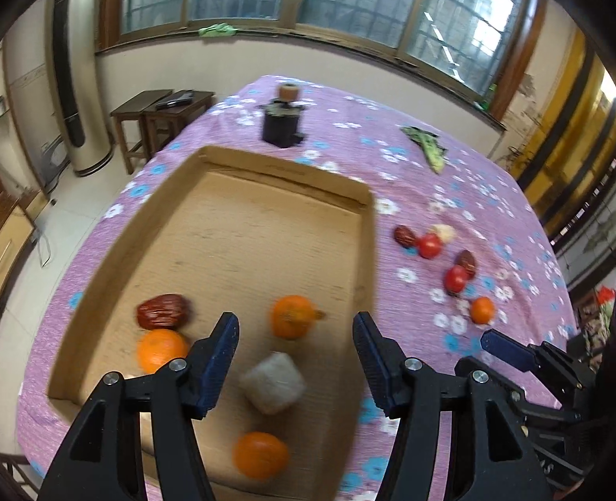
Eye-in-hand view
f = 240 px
I'd like to know the distance between the grey block at x=274, y=382 and the brown roll at x=289, y=93. Measure in millimetres. No need to be exact. Number only.
Answer:
333
The shallow cardboard tray at x=268, y=171 further away than the grey block at x=274, y=382? Answer yes or no.
Answer:
yes
Find the distance between the shallow cardboard tray at x=268, y=171 and the green vegetable at x=427, y=147. Measure in millimetres. No need to be exact. Number only.
Answer:
371
Camera-to-red date at x=163, y=311 range? Measure in millimetres. No need to be exact. Number only.
Answer:
142
Distance between the spot at x=223, y=59 and the red date at x=163, y=311 please
Measure in millimetres. No need to be exact. Number only.
Answer:
1428
Out of the spot at x=216, y=140 and the spot at x=443, y=391, which one is the farther away?
Answer:
spot at x=216, y=140
How much distance lies between the spot at x=216, y=140 and the spot at x=419, y=229, point to point? Measure in millimetres. No need to be exact. Number only.
Answer:
300
